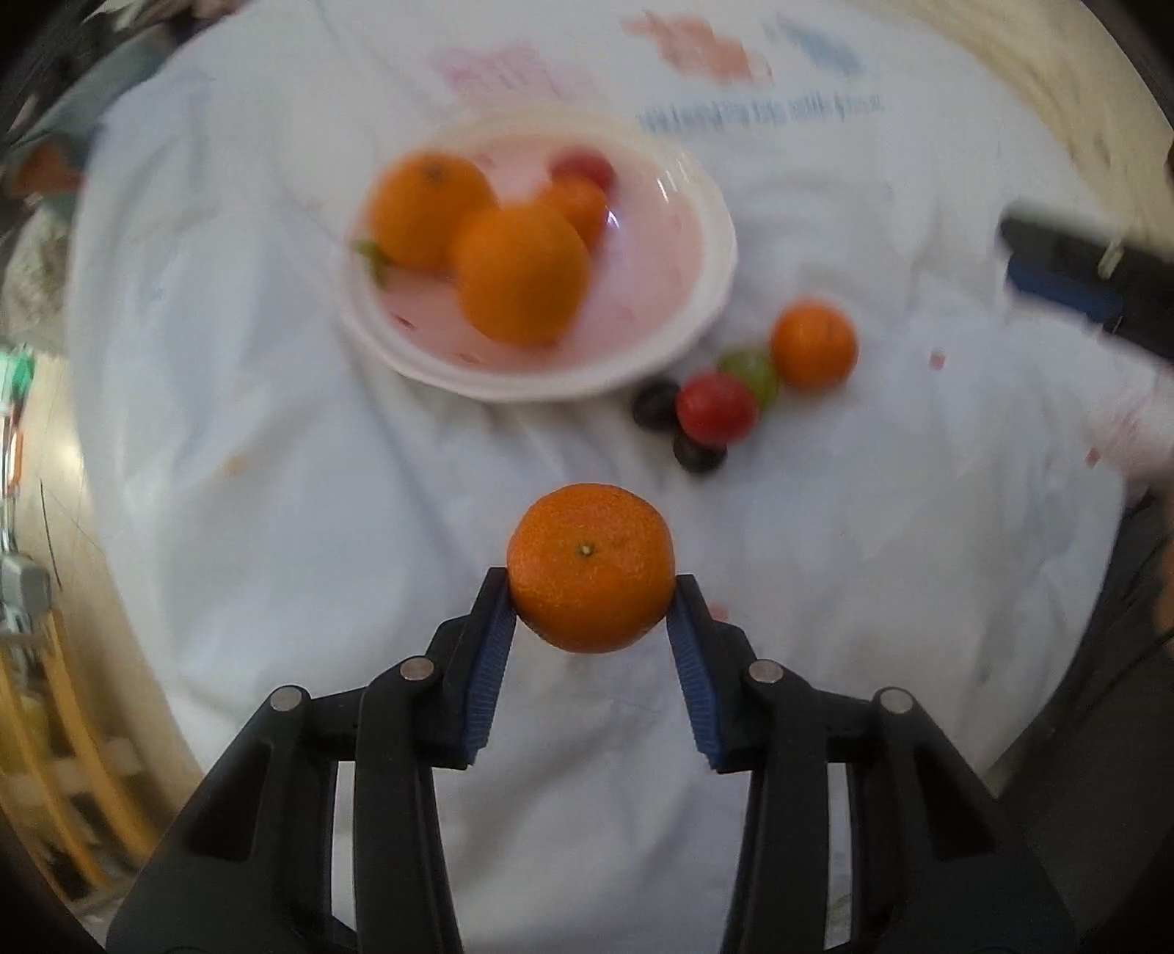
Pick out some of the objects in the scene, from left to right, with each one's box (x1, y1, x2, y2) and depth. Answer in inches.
- white pink plate: [340, 106, 737, 402]; 8.5 in
- red round fruit: [549, 148, 616, 194]; 8.2 in
- red round fruit: [676, 372, 759, 448]; 6.6 in
- green grape: [718, 348, 779, 412]; 7.3 in

